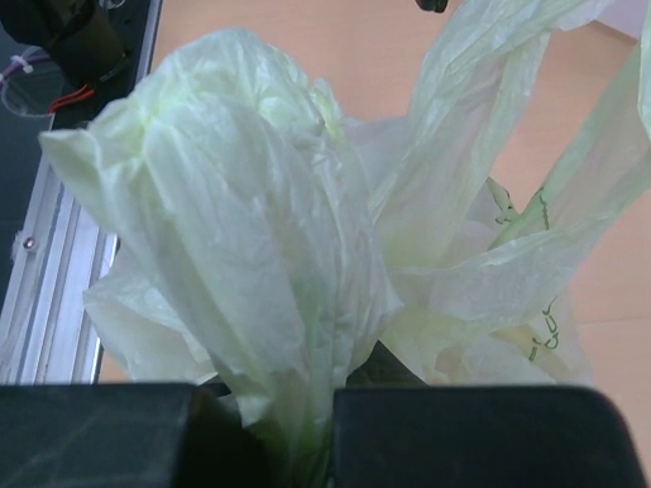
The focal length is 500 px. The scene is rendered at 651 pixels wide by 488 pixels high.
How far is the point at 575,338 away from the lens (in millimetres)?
297

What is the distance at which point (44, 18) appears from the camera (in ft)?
1.265

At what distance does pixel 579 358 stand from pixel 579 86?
0.222m

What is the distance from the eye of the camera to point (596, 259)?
0.334m

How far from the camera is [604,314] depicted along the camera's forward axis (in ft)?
1.048

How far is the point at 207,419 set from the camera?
0.037 m

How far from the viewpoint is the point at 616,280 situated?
326mm

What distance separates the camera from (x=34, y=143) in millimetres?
469

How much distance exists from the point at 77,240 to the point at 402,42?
1.068ft

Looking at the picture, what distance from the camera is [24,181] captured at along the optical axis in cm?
45.3

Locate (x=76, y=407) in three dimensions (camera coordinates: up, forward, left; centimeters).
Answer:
(-1.1, 3.4, 1.7)

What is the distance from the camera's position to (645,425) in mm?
291

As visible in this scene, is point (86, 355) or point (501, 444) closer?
point (501, 444)

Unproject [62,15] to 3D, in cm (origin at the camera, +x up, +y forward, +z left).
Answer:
(17.6, 38.5, 20.3)

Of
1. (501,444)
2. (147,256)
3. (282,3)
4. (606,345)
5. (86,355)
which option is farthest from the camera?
(282,3)

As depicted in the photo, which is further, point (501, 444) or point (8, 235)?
point (8, 235)

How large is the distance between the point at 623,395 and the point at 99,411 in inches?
13.45

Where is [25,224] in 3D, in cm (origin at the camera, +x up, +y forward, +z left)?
(1.7, 43.4, 25.6)

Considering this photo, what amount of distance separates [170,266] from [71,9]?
1.327 feet

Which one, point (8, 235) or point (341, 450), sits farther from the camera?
point (8, 235)

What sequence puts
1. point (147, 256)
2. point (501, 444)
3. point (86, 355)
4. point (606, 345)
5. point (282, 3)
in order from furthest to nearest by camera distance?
point (282, 3) > point (86, 355) > point (606, 345) > point (147, 256) > point (501, 444)

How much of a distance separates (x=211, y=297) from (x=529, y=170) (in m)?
0.343

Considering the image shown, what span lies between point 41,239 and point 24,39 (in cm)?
16.4
